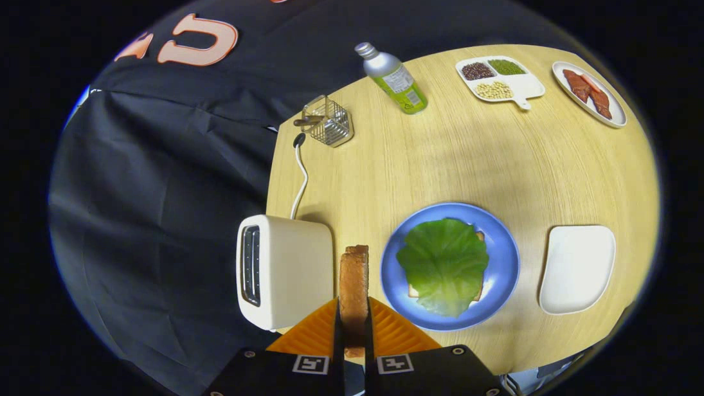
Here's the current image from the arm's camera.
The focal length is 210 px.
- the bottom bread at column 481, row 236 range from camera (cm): 23.9
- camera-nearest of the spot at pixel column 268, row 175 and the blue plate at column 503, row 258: blue plate at column 503, row 258
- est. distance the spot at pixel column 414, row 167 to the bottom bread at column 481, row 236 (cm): 17.8
